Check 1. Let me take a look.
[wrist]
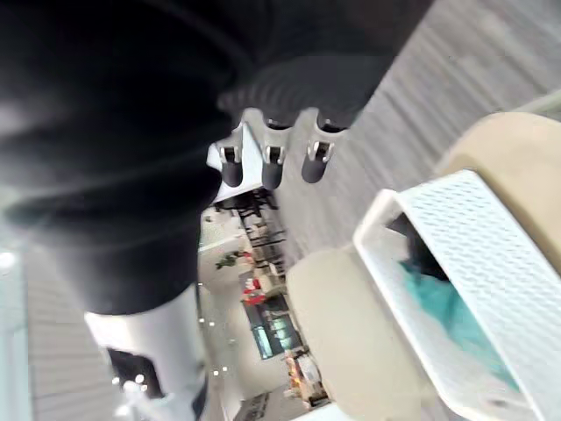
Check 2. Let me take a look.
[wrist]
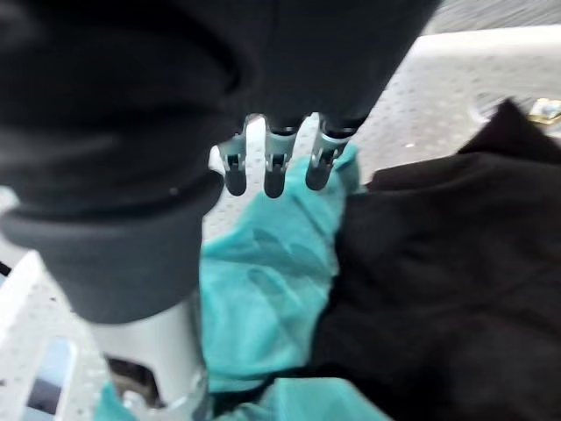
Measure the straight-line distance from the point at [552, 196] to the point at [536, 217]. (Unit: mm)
16 mm.
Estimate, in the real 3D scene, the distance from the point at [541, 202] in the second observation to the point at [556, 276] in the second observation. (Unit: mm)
47 mm.
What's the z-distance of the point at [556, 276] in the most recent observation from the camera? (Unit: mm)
135 mm.
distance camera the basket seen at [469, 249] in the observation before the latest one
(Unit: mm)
342 mm.
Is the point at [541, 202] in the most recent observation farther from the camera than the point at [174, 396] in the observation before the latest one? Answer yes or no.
Yes.
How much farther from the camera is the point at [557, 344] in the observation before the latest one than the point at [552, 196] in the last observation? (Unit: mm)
147 mm.
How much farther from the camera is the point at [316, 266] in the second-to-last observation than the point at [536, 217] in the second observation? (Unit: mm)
493 mm.
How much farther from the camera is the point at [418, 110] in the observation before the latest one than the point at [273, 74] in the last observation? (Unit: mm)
926 mm.
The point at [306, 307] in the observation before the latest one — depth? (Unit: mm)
653 mm.
